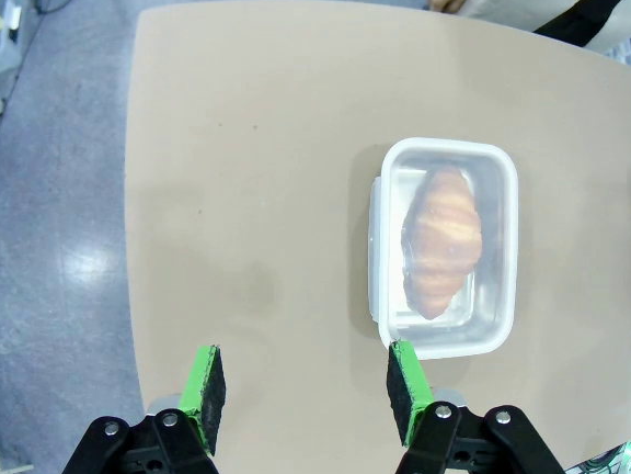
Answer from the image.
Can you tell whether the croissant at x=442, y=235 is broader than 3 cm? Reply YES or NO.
YES
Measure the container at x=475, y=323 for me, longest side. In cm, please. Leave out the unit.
20.9
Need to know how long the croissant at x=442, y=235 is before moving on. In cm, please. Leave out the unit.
13.6
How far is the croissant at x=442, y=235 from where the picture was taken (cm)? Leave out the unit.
38.0
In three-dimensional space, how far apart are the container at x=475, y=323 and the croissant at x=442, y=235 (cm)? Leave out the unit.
10.2
